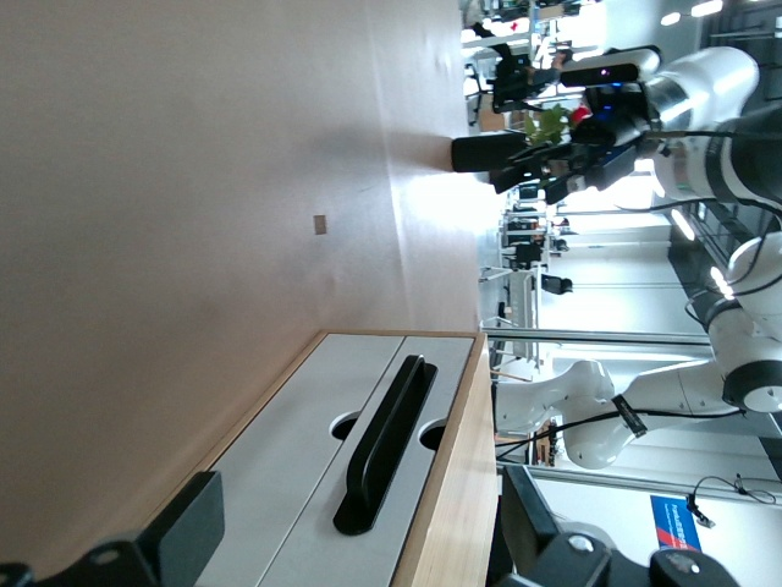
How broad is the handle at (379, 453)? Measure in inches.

Around 1.4 inches

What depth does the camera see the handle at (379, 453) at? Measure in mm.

Around 361 millimetres

